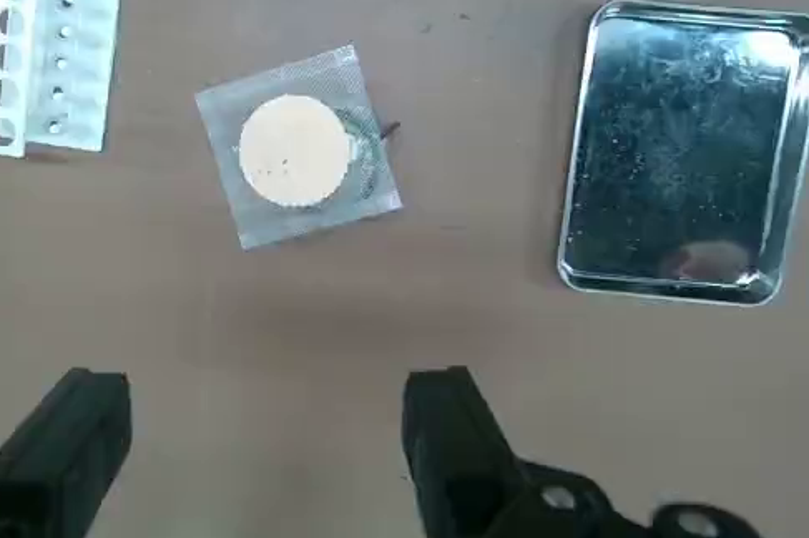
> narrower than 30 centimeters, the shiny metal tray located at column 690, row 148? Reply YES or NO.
YES.
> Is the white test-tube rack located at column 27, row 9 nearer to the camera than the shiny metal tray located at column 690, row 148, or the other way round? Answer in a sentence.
Looking at the shiny metal tray located at column 690, row 148 and the white test-tube rack located at column 27, row 9, what sits nearer the lens is the white test-tube rack.
